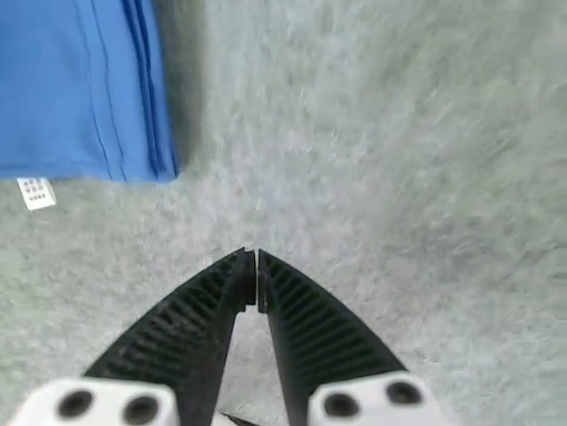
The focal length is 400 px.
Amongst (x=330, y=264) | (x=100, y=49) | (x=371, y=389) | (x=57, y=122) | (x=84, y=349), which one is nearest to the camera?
(x=371, y=389)

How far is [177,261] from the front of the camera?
21.1 centimetres

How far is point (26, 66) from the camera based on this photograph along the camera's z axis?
0.165 m

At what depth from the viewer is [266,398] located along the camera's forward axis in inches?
10.23

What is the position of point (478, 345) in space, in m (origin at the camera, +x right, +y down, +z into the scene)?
(0.112, 0.077, 0.226)

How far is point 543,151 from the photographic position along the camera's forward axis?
0.169 m

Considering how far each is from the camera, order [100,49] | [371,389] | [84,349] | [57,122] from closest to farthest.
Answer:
[371,389]
[100,49]
[57,122]
[84,349]

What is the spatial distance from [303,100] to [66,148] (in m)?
0.108

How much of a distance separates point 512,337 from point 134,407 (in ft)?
0.711

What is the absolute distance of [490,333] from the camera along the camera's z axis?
0.221 metres

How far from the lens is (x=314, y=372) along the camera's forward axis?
0.086 m

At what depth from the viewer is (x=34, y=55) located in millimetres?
163

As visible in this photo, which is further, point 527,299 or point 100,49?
point 527,299

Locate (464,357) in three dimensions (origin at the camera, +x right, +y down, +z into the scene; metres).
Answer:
(0.106, 0.085, 0.231)

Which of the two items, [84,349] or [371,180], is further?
[84,349]

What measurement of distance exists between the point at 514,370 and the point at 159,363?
0.748ft

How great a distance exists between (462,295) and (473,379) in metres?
0.067

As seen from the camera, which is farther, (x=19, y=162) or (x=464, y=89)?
(x=19, y=162)

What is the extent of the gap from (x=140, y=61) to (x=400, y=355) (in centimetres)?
20.4

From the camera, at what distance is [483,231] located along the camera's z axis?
190mm

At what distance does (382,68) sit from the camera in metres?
0.157

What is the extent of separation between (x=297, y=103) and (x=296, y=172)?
0.031m

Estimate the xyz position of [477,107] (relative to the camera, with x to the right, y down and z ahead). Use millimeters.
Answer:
(80, -40, 162)
